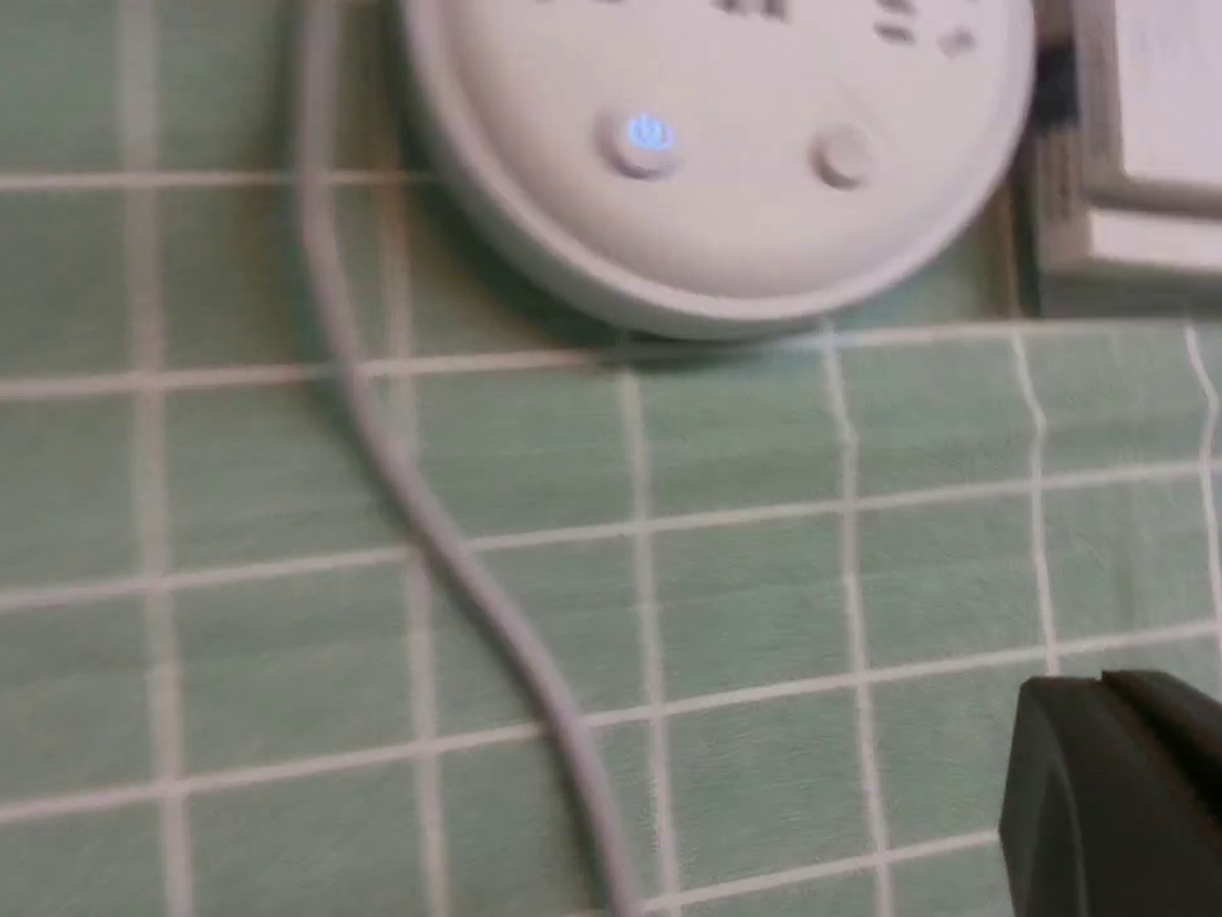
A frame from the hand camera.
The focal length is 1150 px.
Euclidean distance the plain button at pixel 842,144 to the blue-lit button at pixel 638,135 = 4 cm
